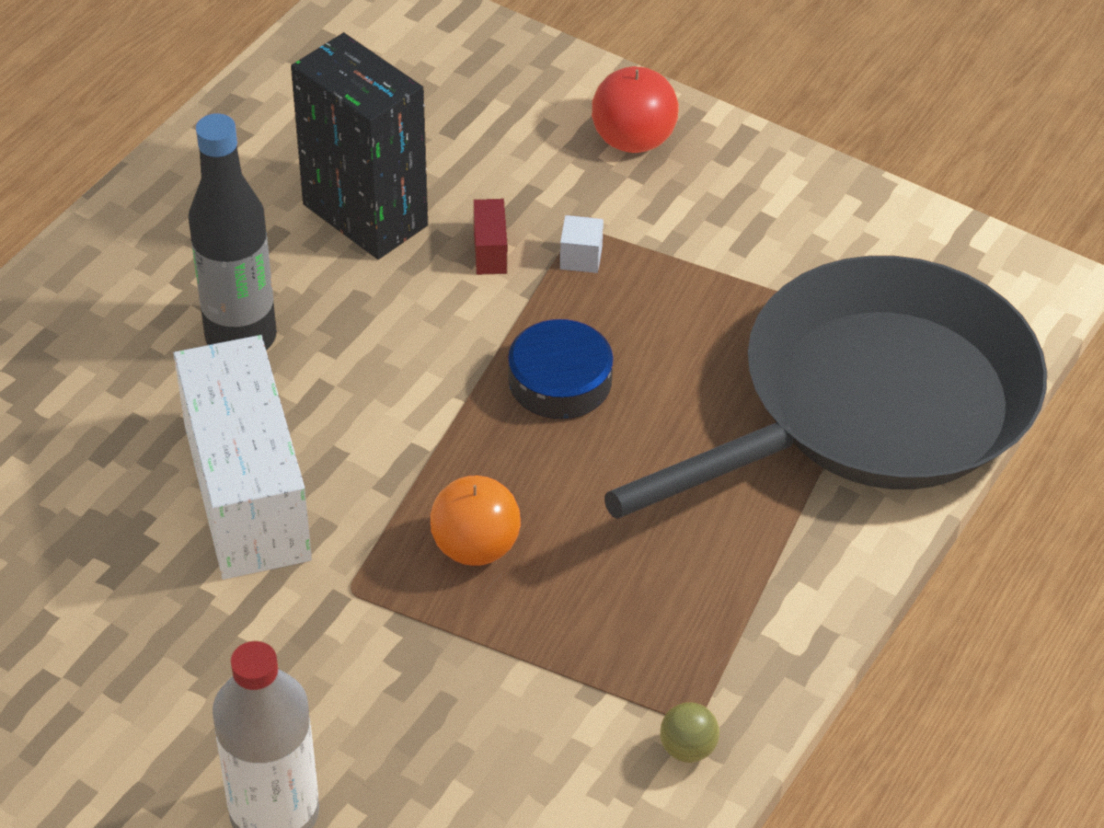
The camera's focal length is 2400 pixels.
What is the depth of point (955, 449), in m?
1.918
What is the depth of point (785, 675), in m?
1.779
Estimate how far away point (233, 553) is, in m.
1.808
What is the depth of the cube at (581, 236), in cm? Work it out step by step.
Actual size ≈ 4.5 cm
Edge pixels: (578, 271), (584, 217)
Apparent size = √((584 − 578)² + (271 − 217)²) = 54 px
Distance from the camera = focal length × actual size ÷ apparent size = 2400 × 4.5 ÷ 54 = 200.0 cm
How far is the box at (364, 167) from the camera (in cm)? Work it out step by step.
Actual size ≈ 18.7 cm
Edge pixels: (353, 39), (372, 256)
Apparent size = √((372 − 353)² + (256 − 39)²) = 218 px
Distance from the camera = focal length × actual size ÷ apparent size = 2400 × 18.7 ÷ 218 = 205.9 cm
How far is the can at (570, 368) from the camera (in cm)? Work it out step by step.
Actual size ≈ 8.4 cm
Edge pixels: (508, 368), (612, 368)
Apparent size = 612 − 508 = 104 px
Distance from the camera = focal length × actual size ÷ apparent size = 2400 × 8.4 ÷ 104 = 193.8 cm
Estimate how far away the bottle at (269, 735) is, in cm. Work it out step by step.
Actual size ≈ 6.2 cm
Edge pixels: (217, 741), (310, 731)
Apparent size = √((310 − 217)² + (741 − 731)²) = 94 px
Distance from the camera = focal length × actual size ÷ apparent size = 2400 × 6.2 ÷ 94 = 158.3 cm
